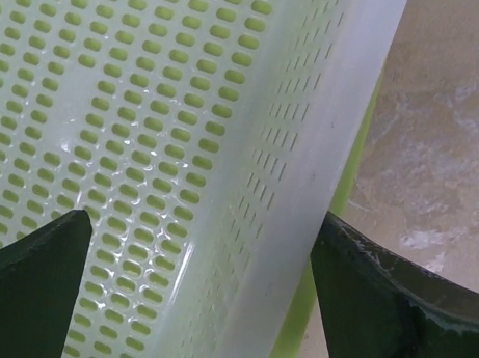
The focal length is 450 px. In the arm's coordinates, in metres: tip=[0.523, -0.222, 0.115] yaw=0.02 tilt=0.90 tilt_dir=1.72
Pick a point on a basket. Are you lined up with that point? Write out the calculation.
Basket: pixel (99, 52)
Where the gripper would land if lowered vertically: (230, 203)
Error right in the picture: about -0.077 m
Error up in the picture: about 0.081 m
Picture right, in the arm's axes = (cos(yaw), sin(yaw)) = (cos(0.02), sin(0.02)) = (1.000, 0.020)
Picture up, in the arm's axes = (-sin(yaw), cos(yaw)) = (-0.020, 1.000)
Move = error right * picture right + error up * picture up = -0.077 * (1.000, 0.020) + 0.081 * (-0.020, 1.000) = (-0.079, 0.079) m
Goal = tip + move = (0.523, -0.222) + (-0.079, 0.079) = (0.444, -0.143) m
Length of the move = sqrt((-0.079)^2 + 0.079^2) = 0.112 m
Lined up (within 0.02 m)? 0.112 >= 0.02, so no
